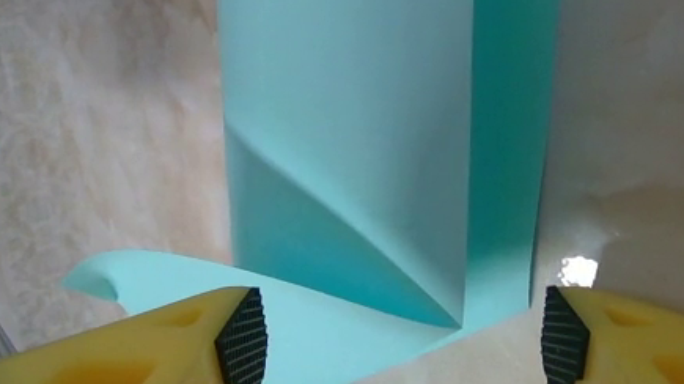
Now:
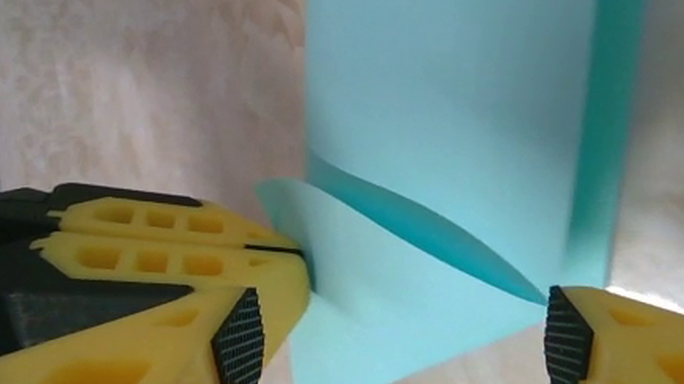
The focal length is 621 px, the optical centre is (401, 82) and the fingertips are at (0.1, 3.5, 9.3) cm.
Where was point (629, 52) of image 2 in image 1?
[548, 30]
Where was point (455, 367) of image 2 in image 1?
[384, 381]
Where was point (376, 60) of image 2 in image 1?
[288, 45]
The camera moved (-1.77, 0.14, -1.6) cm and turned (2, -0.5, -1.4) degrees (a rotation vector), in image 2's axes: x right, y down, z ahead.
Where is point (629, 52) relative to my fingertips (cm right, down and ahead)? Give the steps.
Match in image 1: (548, 30)
Lens distortion: small
With the camera's turn undone = (548, 30) rotated by (-2, 0.5, 1.4) degrees = (554, 55)
Parallax in x = 554 - 629 = -75 px
Pixels from centre = 554 - 401 = 153 px
Depth = (focal length · move right - pixels from centre · move ahead) / parallax = (621 · (-1.77) - 153 · (-1.6)) / (-75) = (-1099.17 - (-244.8)) / (-75) = -854.37 / (-75) = 11.4 cm
Right of the camera = (x - centre x) · depth / focal length = (629 - 401) · 11.4 / 621 = 4.2 cm
Down from the camera = (y - centre y) · depth / focal length = (52 - 82) · 11.4 / 621 = -0.6 cm
From the fingertips = (right, down, depth) - fingertips = (4.2, -0.6, 11.4) - (0.1, 3.5, 9.3) = (4.1, -4.1, 2.1) cm
Would closing now pinch that exact spot? no
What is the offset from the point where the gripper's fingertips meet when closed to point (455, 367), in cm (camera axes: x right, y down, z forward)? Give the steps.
Match in image 1: (384, 381)
Lens distortion: small
With the camera's turn undone = (384, 381) rotated by (-2, 0.5, 1.4) degrees = (381, 408)
Parallax in x = 381 - 455 = -74 px
Pixels from centre = 381 - 401 = -20 px
Depth = (focal length · move right - pixels from centre · move ahead) / parallax = (621 · (-1.77) - (-20) · (-1.6)) / (-74) = (-1099.17 - 32) / (-74) = -1131.17 / (-74) = 15.3 cm
Right of the camera = (x - centre x) · depth / focal length = (455 - 401) · 15.3 / 621 = 1.3 cm
Down from the camera = (y - centre y) · depth / focal length = (367 - 82) · 15.3 / 621 = 7.0 cm
From the fingertips = (right, down, depth) - fingertips = (1.3, 7.0, 15.3) - (0.1, 3.5, 9.3) = (1.2, 3.5, 6.0) cm
Would closing now pinch that exact spot? no
